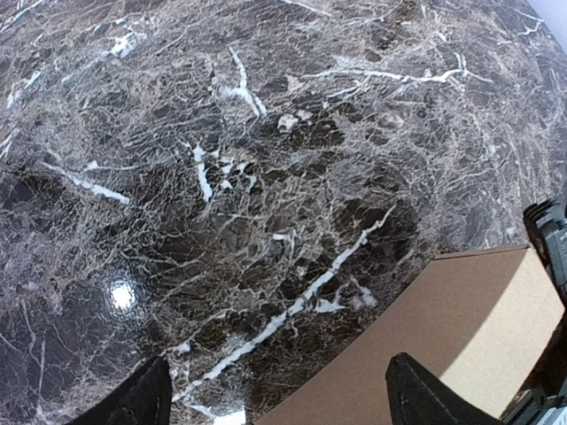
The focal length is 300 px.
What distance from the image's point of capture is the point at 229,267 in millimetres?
188

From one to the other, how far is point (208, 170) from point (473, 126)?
244 millimetres

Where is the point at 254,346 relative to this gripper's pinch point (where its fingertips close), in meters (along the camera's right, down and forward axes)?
(-0.016, 0.030, 0.087)

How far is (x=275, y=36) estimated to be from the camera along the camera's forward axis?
0.749ft

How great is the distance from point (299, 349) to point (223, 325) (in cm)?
5.1

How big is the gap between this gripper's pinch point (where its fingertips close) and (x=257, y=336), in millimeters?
93

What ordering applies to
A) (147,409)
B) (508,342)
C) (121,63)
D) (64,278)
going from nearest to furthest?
(147,409) → (508,342) → (64,278) → (121,63)

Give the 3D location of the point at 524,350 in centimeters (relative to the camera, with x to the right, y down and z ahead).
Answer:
(12.2, 6.7, 10.4)

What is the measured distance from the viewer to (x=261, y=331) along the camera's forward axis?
0.182 metres

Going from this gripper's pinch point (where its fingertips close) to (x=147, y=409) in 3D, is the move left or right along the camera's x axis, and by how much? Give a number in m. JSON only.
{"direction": "left", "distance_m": 0.038}

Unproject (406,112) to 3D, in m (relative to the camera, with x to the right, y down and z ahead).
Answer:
(0.109, -0.085, 0.230)

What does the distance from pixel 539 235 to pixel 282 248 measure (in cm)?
16.3

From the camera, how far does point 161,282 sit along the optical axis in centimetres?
18.0

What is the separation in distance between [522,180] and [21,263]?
1.474 ft

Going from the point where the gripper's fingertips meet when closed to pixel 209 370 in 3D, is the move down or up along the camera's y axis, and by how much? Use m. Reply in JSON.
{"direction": "down", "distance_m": 0.046}

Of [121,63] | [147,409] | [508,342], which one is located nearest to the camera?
[147,409]

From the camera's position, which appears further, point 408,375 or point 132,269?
point 132,269

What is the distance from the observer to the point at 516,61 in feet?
0.928

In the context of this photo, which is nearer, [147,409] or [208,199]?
[147,409]

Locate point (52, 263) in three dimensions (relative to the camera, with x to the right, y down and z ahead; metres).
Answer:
(-0.156, 0.035, 0.171)

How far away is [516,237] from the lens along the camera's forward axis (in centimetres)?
22.4

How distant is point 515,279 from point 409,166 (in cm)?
12.8

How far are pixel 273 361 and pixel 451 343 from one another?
0.365 ft

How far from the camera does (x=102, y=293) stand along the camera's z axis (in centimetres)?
17.3

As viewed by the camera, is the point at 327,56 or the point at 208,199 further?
the point at 327,56

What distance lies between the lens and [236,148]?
204mm

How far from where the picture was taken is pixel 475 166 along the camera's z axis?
0.231 m
